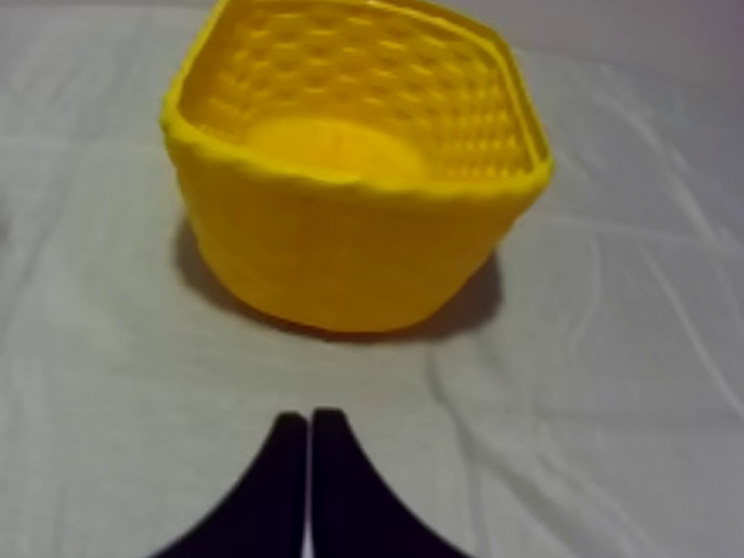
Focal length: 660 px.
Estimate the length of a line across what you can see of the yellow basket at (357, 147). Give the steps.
Actual size ≈ 16.4 cm
Edges: (162, 112), (529, 204)
Apparent size = √((529 - 162)² + (204 - 112)²) = 378 px
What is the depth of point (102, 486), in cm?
26.1
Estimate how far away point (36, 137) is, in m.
0.418
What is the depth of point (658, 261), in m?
0.433
